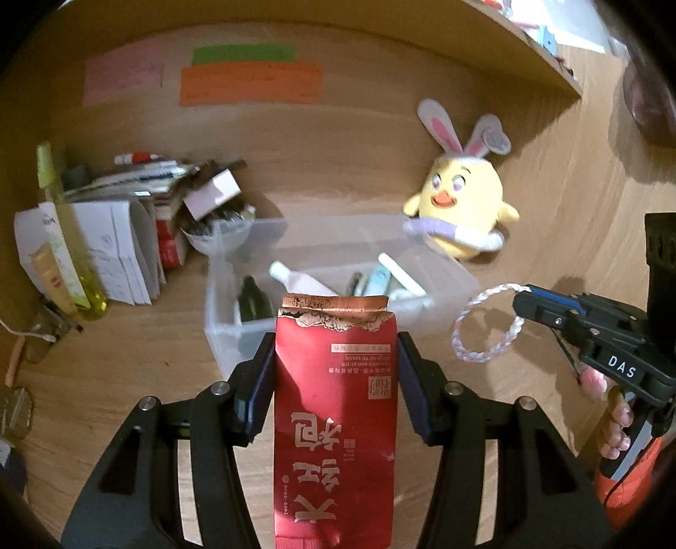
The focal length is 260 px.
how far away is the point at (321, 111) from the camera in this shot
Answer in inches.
13.2

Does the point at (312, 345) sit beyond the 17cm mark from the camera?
No

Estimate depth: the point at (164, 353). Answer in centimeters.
21.1

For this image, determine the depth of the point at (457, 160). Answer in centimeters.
35.6

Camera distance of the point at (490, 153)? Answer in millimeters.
390

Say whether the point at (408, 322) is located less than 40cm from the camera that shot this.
Yes

